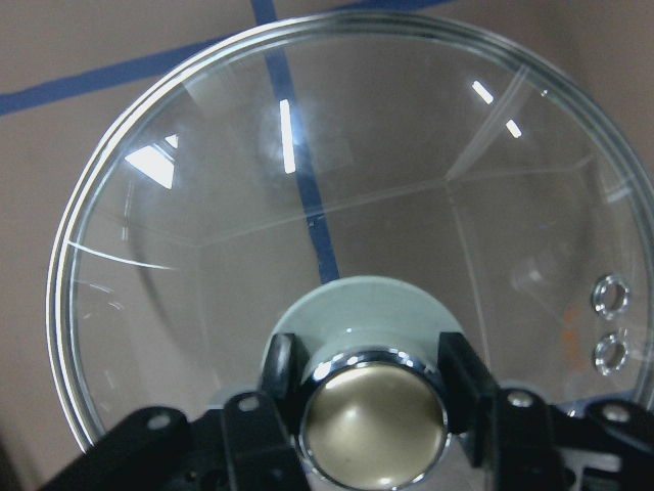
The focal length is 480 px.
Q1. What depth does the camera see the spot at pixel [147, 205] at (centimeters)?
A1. 24.4 cm.

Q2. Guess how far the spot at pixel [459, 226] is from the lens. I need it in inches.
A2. 10.1 in.

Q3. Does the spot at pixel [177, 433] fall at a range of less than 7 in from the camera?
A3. Yes.

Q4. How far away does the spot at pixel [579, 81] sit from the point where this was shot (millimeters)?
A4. 239 mm.

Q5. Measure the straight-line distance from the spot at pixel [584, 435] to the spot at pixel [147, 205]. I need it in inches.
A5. 8.5 in.

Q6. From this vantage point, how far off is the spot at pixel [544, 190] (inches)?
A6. 9.8 in.

